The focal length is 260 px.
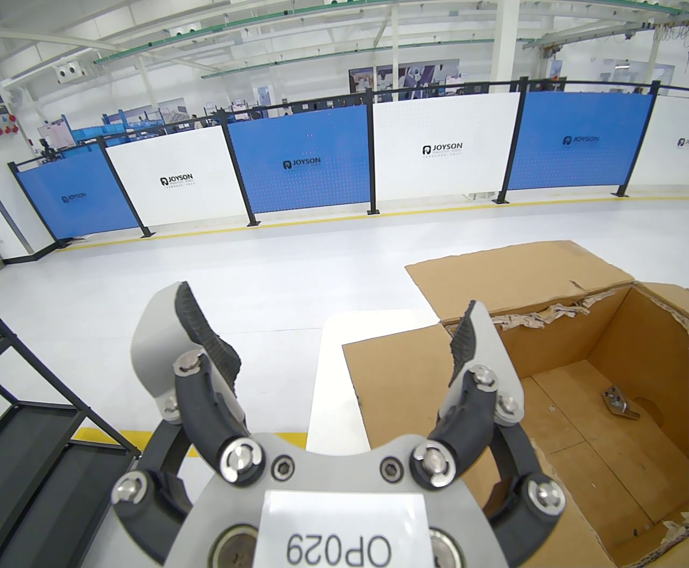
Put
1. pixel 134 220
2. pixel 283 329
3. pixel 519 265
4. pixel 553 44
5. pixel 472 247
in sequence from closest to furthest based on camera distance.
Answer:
pixel 519 265, pixel 283 329, pixel 472 247, pixel 134 220, pixel 553 44

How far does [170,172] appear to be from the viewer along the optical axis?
2.76m

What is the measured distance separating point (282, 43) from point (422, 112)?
7.69m

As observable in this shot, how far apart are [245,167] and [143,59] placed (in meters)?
8.19

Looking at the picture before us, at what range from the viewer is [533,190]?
2.98 meters

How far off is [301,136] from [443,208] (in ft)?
5.67

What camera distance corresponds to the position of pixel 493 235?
2.29m

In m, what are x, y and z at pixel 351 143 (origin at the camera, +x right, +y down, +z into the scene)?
(0.163, -1.482, 2.549)

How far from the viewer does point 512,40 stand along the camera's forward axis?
214.0 cm

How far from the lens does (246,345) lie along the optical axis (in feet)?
4.87

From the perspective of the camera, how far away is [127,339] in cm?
162.1

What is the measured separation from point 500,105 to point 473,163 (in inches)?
21.26

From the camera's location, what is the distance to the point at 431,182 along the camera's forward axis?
274.0 cm

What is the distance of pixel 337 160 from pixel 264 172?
2.613 feet

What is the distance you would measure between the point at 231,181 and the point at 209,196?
1.116 ft

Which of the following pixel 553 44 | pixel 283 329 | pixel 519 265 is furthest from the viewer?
pixel 553 44

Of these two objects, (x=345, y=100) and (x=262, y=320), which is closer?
(x=262, y=320)

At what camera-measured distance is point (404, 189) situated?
2794mm

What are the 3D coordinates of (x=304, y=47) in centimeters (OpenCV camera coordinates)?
(-90.4, -717.8, 719.0)

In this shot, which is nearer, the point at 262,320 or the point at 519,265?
the point at 519,265

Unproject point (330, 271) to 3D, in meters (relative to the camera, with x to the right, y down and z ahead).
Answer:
(-0.037, -0.155, 2.056)

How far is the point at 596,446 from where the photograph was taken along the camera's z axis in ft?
0.98
